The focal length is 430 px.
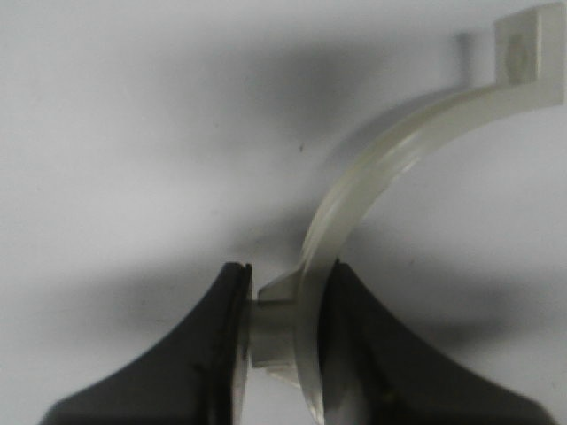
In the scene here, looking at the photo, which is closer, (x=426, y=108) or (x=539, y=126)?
(x=426, y=108)

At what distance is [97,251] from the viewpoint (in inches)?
5.49

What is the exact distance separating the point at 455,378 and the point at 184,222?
94 mm

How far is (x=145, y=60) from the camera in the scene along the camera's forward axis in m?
0.132

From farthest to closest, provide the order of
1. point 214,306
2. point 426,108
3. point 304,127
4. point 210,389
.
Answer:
point 304,127
point 426,108
point 214,306
point 210,389

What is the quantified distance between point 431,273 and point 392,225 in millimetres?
22

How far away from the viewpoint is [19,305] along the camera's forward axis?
0.460 ft

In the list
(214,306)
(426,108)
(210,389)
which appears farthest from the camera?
(426,108)

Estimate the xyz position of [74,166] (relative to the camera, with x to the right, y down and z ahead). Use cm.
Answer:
(-6.5, -0.8, 13.5)

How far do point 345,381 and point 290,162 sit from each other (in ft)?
0.232

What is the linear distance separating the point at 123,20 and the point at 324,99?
0.212 ft

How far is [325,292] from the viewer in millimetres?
113

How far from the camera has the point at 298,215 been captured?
14.0 centimetres

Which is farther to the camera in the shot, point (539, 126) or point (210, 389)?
point (539, 126)

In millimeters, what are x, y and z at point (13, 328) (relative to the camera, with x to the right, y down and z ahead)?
(-87, 44, 141)

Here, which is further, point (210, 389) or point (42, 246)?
point (42, 246)

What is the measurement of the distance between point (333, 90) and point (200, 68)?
4.2cm

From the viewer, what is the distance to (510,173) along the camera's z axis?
0.476ft

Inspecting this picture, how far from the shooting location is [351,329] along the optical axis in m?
0.086

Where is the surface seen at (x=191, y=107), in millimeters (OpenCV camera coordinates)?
(-29, -26, 135)

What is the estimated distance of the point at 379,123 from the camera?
137 millimetres

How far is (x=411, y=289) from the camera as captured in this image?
0.488ft

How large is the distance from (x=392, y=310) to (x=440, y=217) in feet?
0.117
